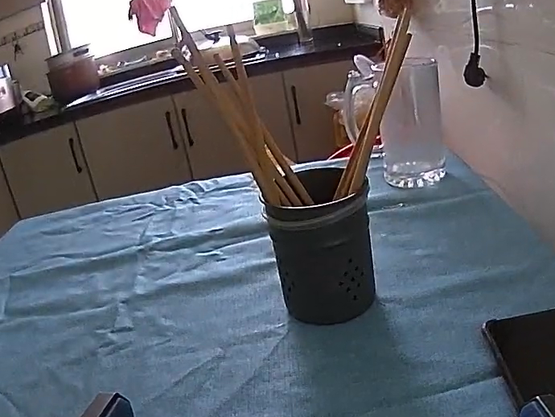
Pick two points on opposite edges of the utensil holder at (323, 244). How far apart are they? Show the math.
True size ~ 12.3 cm
Opposite edges: (315, 167), (325, 323)
Size in pixels = sqrt((325 - 315)**2 + (323 - 167)**2) = 156 px
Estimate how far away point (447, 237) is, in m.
0.470
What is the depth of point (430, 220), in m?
0.505
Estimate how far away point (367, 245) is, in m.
0.367
